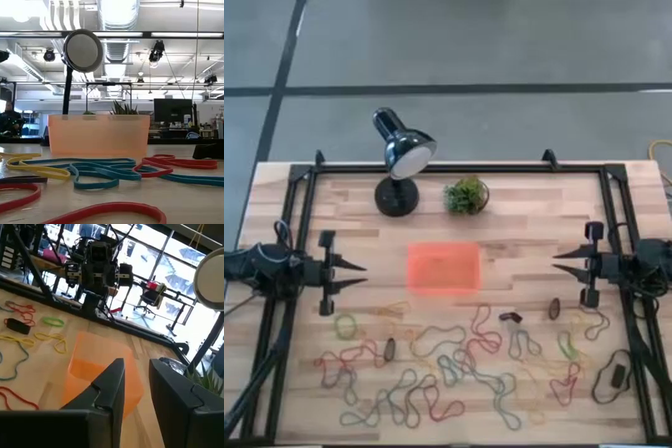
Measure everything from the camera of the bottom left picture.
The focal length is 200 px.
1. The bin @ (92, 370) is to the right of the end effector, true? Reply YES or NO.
NO
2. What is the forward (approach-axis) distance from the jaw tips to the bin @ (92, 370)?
Estimated 297 mm.
